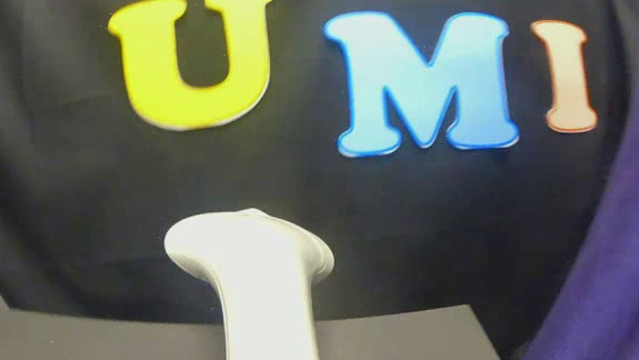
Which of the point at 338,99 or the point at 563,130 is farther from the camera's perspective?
the point at 563,130

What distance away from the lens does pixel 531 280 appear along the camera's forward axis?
0.796 meters

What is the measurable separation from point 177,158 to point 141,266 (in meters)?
0.260

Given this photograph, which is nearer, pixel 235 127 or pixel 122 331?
pixel 122 331

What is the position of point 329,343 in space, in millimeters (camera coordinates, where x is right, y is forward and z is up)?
(9, 231, -131)

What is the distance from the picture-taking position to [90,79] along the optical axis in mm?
544

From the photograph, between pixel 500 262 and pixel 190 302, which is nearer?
pixel 190 302

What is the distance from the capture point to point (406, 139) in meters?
0.693

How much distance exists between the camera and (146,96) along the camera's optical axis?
0.588m

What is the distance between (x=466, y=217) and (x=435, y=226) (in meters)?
0.074

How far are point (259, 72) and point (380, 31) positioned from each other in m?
0.241

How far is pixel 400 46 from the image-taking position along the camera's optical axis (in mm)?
637

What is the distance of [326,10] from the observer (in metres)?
0.604

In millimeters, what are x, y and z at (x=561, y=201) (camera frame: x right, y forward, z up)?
(611, 769, -40)

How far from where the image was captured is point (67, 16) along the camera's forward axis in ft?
1.614

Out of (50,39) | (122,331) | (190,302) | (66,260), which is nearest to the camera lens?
(122,331)

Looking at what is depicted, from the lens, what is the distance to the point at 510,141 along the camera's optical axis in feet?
2.377

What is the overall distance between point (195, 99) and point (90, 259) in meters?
0.416

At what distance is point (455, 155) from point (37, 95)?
82.0 cm

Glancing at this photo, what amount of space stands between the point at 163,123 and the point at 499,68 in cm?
68.0

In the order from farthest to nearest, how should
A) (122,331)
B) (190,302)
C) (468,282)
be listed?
(468,282), (190,302), (122,331)

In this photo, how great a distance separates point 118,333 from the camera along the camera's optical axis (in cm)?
22.7

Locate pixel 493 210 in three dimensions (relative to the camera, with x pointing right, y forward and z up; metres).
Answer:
(0.385, 0.736, -0.066)
